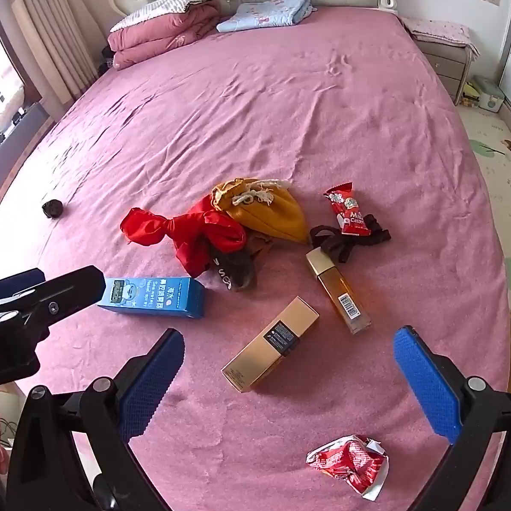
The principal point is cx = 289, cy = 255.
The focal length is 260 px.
Question: Tell me the x, y and z of the wrapper as seen from the camera, in inches, with x right, y down, z forward.
Answer: (2.5, 8.8, 8.2)

Question: x, y, z in inches of the packet relative to the camera (x right, y down, z forward)?
Answer: (3.0, -2.5, 14.0)

Question: Provide the 3D position vector of the amber bottle in the camera's frame, axes x right, y down, z forward, in inches.
Answer: (2.3, 1.8, 12.1)

Question: Suppose the camera sits at the origin with axes x right, y down, z forward. Where, in inches, is the mustard pouch?
Answer: (-1.0, -2.1, 13.2)

